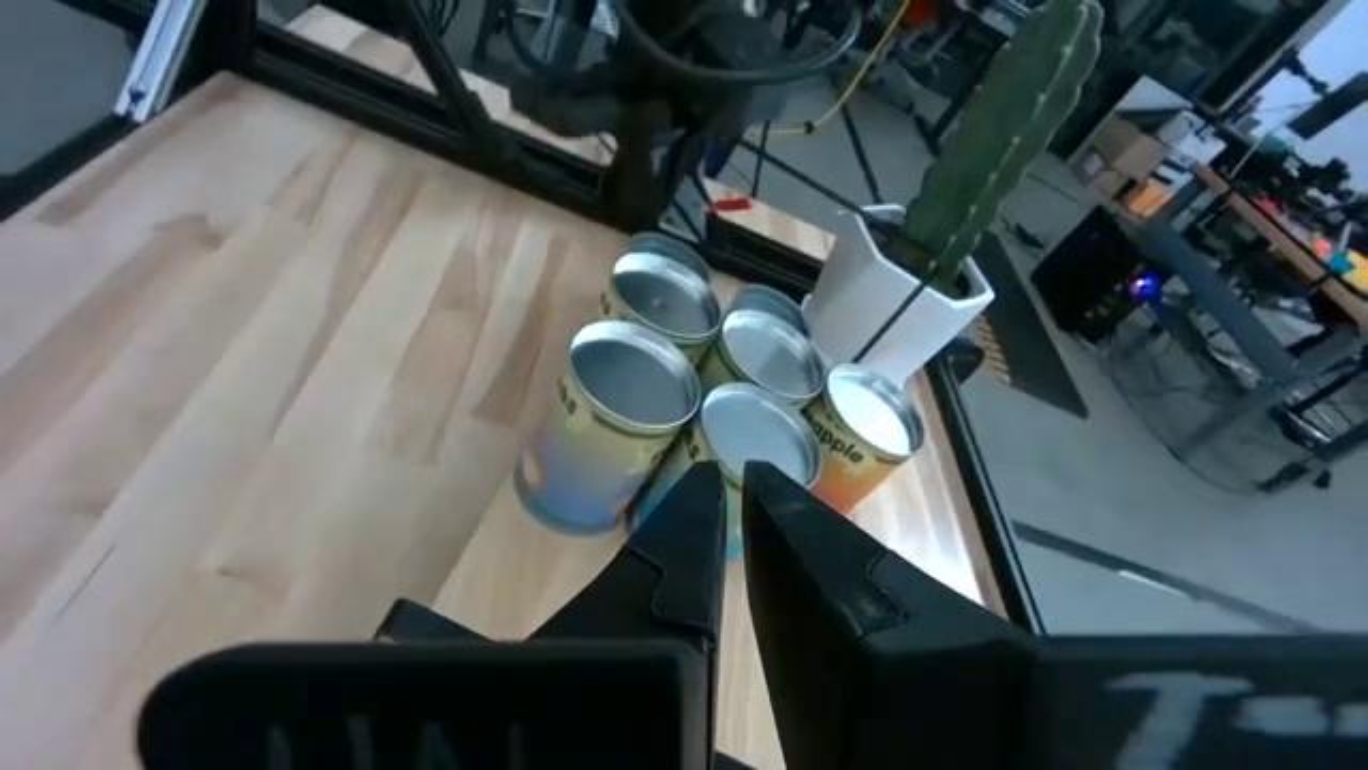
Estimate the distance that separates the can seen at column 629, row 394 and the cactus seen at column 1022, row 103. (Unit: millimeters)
That's roughly 364 millimeters.

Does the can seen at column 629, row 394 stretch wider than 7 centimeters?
no

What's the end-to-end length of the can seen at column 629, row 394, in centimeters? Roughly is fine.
Estimated 11 centimeters.

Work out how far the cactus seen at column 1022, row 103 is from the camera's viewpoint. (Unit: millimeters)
The cactus seen at column 1022, row 103 sits about 478 millimeters away.

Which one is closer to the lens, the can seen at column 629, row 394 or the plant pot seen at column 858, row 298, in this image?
The can is closer.

